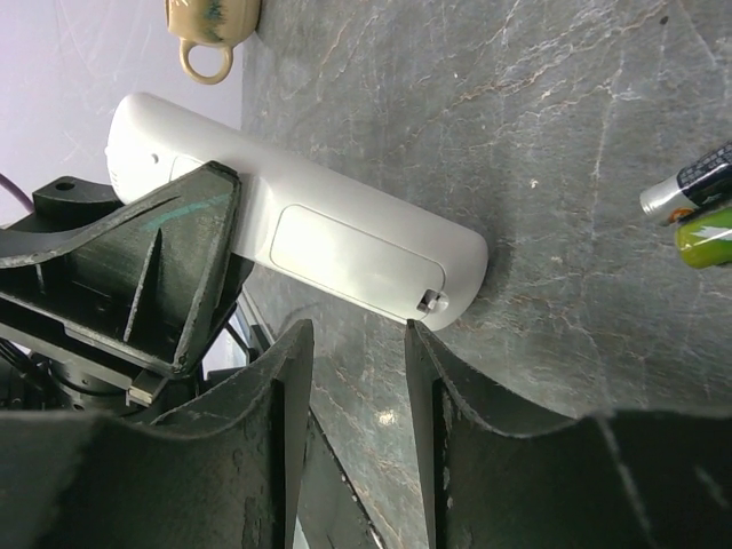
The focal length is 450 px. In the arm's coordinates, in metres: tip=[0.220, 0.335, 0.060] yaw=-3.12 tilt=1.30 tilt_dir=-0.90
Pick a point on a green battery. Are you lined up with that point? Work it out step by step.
Green battery: pixel (702, 239)
Going straight down, the gripper lands at: (480, 320)
Offset right in the image ≈ 0.083 m
Offset up in the image ≈ 0.025 m
Image right, in the arm's axes = (cos(yaw), sin(yaw)) = (cos(-3.12), sin(-3.12)) = (-1.000, -0.022)
Image up, in the arm's axes = (-sin(yaw), cos(yaw)) = (0.022, -1.000)
Move = offset right · image right + offset up · image up = 0.083 · (-1.000, -0.022) + 0.025 · (0.022, -1.000) = (-0.082, -0.027) m
Goal = tip + move = (0.220, 0.335) + (-0.082, -0.027) = (0.138, 0.308) m
Distance to move = √((-0.082)² + (-0.027)²) = 0.086 m
Lined up (within 0.02 m)? 0.086 ≥ 0.02, so no
